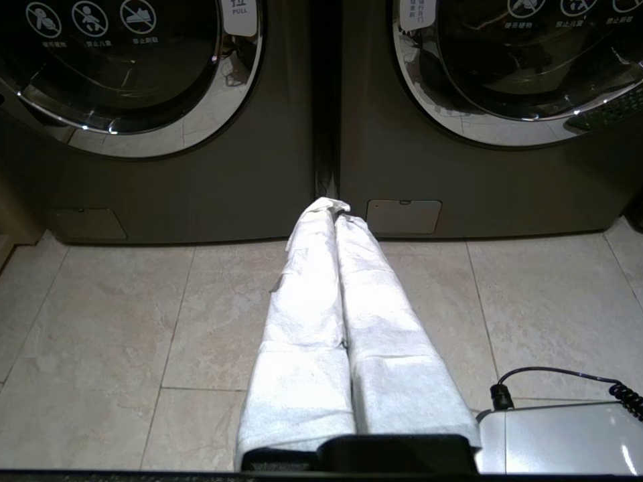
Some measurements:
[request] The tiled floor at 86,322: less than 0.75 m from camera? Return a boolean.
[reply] false
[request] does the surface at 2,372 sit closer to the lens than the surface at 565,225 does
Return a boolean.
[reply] true
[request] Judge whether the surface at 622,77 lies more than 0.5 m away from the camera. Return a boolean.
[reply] true
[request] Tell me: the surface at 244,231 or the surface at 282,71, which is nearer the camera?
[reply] It looks like the surface at 282,71 is nearer.
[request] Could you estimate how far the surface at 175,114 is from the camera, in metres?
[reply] 0.805 m.
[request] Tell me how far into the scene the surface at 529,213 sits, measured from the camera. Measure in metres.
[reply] Somewhere near 1.055 m.
